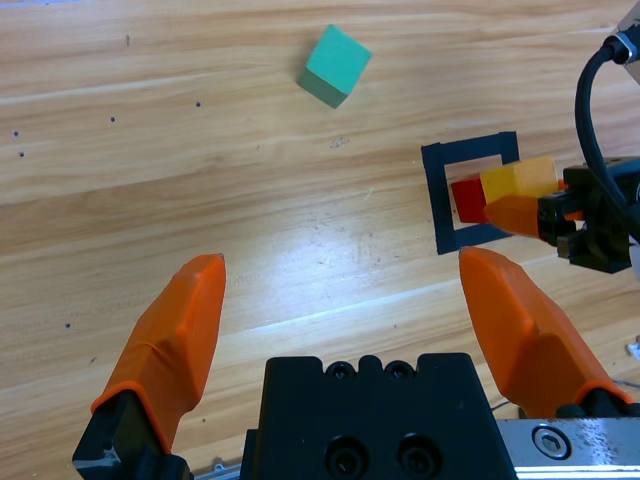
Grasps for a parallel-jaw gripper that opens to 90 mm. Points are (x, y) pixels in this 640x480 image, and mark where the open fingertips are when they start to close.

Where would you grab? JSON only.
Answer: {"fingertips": [[298, 52], [360, 94]]}

